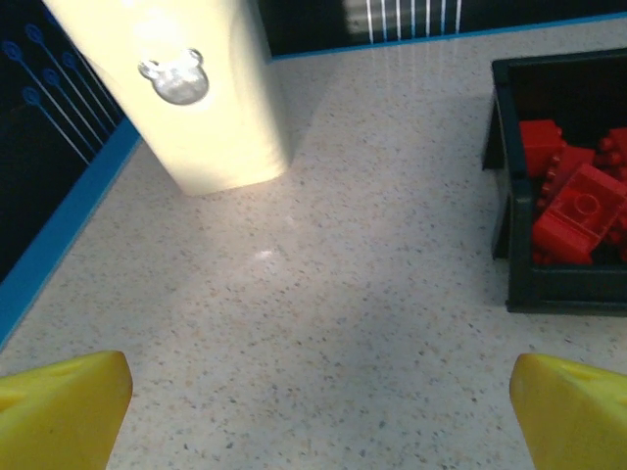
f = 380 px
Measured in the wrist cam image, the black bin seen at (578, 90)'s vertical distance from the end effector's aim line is four centimetres up.
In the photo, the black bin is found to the right of the gripper.
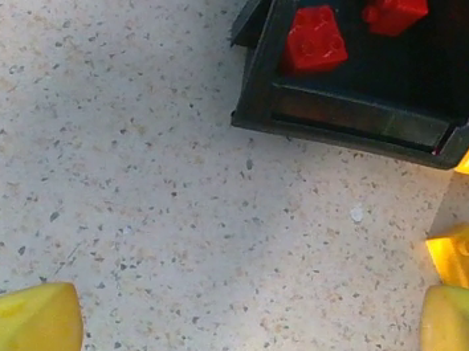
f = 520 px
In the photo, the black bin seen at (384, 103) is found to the right of the gripper.
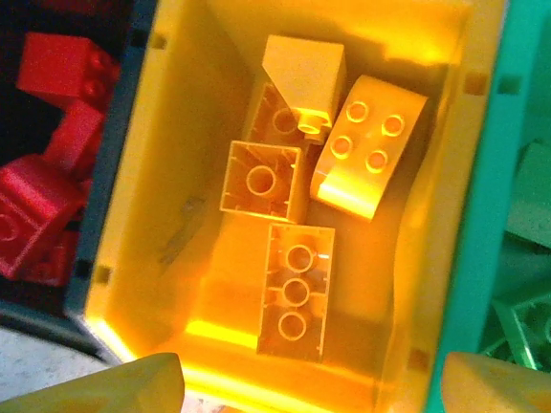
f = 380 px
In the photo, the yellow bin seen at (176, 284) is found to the left of the gripper.
